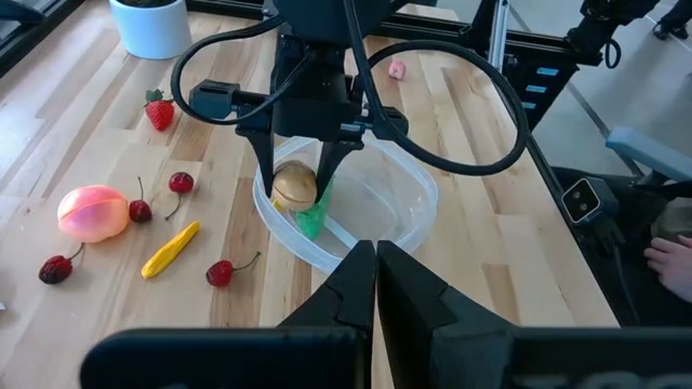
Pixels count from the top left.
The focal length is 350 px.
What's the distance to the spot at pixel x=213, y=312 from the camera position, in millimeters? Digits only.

306

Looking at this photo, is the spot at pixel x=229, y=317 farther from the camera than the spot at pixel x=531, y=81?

no

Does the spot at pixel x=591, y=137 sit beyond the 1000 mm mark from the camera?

yes

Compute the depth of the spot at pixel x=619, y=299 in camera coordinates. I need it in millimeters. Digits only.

373

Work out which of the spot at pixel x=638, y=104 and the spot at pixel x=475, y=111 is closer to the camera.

spot at pixel x=475, y=111

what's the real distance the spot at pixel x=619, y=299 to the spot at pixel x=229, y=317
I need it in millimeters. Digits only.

402

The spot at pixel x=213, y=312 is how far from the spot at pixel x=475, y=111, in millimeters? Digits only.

479

